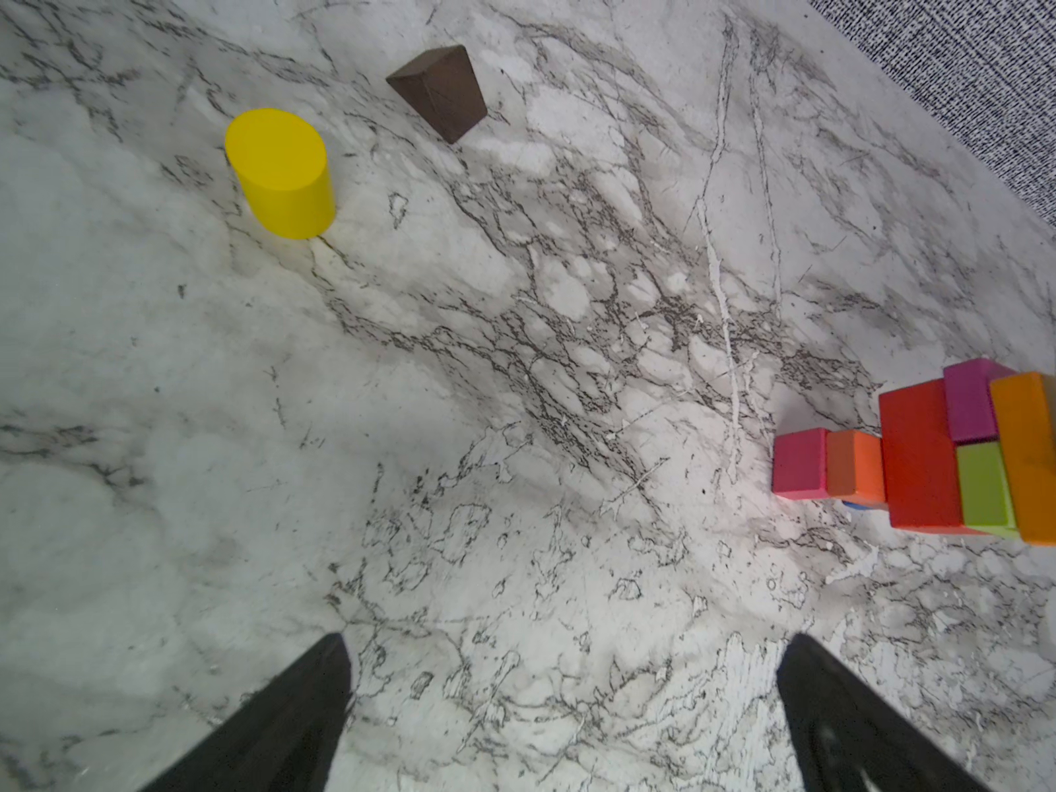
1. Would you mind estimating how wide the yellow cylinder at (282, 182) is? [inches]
1.2 inches
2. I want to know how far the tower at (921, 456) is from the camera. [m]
0.194 meters
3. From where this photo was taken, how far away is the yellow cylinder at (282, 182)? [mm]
150 millimeters
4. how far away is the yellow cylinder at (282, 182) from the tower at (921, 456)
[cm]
27.1 centimeters
